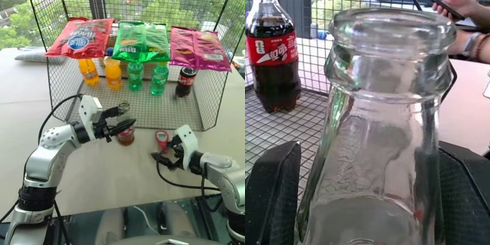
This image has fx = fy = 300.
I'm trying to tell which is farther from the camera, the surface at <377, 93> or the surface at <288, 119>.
the surface at <288, 119>
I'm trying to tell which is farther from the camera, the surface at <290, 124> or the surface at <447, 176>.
the surface at <290, 124>
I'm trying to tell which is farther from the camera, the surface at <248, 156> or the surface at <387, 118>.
the surface at <248, 156>
